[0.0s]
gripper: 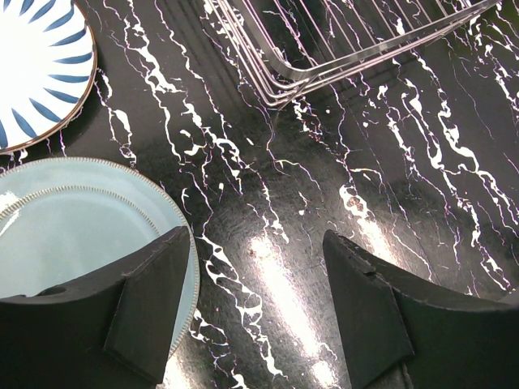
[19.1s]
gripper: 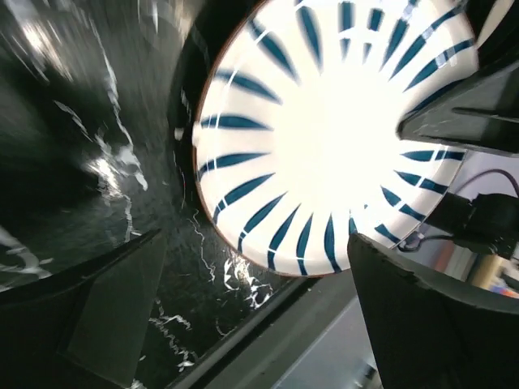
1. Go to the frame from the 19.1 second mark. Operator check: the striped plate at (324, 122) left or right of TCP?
For the striped plate at (324, 122), it's right.
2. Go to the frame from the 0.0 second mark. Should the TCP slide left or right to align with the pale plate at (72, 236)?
My answer: left.
